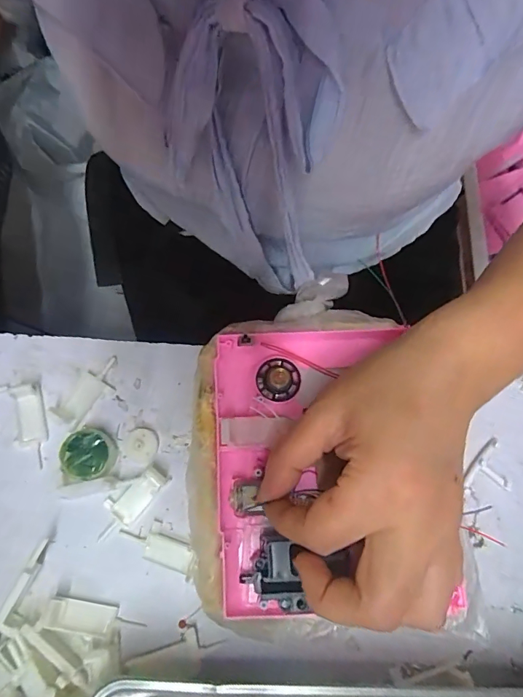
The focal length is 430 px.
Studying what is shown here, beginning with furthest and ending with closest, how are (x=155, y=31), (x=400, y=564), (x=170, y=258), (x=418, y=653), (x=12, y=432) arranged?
(x=170, y=258) > (x=12, y=432) > (x=418, y=653) > (x=155, y=31) > (x=400, y=564)

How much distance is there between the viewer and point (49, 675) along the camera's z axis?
0.228 metres

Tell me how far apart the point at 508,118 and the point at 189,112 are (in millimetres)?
164

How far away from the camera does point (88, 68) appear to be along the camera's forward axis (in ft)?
0.769

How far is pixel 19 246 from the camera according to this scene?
74.3cm

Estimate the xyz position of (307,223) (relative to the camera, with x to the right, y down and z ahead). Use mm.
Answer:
(30, -81, 286)

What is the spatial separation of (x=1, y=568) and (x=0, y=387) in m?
0.121

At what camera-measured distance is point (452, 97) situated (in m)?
0.212

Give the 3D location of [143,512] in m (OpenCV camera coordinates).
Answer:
(-0.079, 0.109, 0.274)

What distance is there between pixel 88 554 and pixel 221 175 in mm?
251

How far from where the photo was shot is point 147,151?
0.261 metres

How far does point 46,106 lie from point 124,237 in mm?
477

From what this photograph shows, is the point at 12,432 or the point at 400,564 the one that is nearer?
the point at 400,564

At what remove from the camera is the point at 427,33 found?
0.188 meters

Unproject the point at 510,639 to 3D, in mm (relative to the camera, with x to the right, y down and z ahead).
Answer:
(154, 181, 263)

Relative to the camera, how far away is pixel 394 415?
18.7 cm

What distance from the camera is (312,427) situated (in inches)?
8.21

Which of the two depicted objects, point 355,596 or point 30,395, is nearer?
point 355,596

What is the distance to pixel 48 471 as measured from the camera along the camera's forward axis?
282 millimetres

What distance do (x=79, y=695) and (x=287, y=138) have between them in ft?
1.066

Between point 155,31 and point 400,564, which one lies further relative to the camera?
point 155,31

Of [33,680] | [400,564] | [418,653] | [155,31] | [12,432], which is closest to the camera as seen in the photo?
[400,564]

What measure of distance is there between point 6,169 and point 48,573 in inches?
40.12
